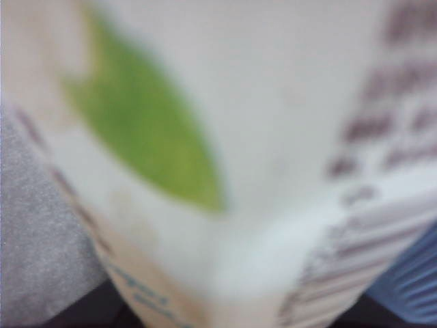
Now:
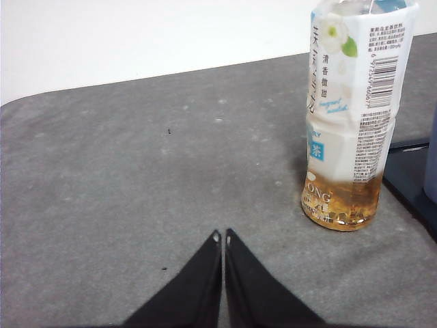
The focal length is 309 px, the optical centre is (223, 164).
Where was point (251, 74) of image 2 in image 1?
out of view
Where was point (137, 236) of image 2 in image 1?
out of view
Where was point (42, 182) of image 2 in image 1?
out of view
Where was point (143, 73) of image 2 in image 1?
out of view
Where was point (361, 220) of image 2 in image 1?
out of view
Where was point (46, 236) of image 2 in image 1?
out of view
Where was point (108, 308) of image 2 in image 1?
out of view
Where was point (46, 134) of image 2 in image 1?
out of view
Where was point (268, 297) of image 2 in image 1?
on the gripper
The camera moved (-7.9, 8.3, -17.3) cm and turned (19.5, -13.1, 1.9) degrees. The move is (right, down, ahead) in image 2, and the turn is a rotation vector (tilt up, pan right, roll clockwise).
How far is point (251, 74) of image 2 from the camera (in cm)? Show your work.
Match in image 1: out of view, so can't triangulate
Estimated depth: about 62.2 cm
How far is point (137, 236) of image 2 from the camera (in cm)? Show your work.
Match in image 1: out of view, so can't triangulate
Estimated depth: about 28.7 cm
